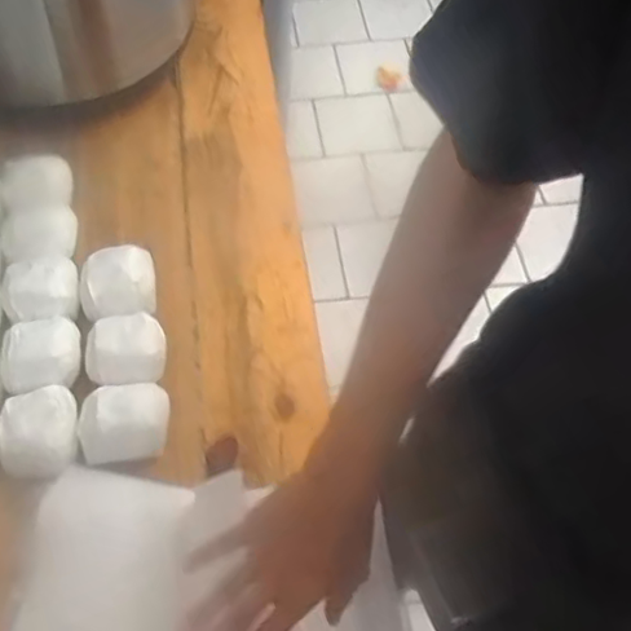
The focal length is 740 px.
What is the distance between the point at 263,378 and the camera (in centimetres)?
76.1

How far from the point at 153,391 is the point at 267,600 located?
22.5 centimetres

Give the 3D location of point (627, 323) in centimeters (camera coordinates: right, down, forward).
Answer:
(18.0, 0.2, 46.9)

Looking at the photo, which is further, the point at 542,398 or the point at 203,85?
the point at 203,85

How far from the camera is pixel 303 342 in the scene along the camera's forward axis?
78.2 centimetres

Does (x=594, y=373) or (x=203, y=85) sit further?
(x=203, y=85)

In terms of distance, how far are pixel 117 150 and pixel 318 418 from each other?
39.8 cm

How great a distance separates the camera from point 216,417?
737mm

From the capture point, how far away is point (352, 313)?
157.4 cm

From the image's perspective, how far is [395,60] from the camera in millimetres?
1789

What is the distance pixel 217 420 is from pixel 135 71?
42.8 cm

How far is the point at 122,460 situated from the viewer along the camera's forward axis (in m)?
0.70

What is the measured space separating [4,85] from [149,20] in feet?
0.63

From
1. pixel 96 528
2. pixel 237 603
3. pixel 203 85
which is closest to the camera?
pixel 237 603

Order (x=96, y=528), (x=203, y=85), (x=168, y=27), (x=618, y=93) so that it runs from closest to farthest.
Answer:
(x=618, y=93) → (x=96, y=528) → (x=168, y=27) → (x=203, y=85)

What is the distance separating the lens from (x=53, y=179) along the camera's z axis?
0.81 metres

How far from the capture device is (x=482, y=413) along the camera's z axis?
18.57 inches

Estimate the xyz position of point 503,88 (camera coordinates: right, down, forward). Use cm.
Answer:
(10.6, -13.1, 42.7)

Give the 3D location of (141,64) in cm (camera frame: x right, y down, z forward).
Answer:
(-21.0, -30.3, 84.1)

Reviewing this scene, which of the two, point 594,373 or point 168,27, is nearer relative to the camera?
point 594,373

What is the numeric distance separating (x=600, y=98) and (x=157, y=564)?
1.679 ft

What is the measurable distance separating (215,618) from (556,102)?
0.44 metres

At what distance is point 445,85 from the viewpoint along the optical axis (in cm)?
42.1
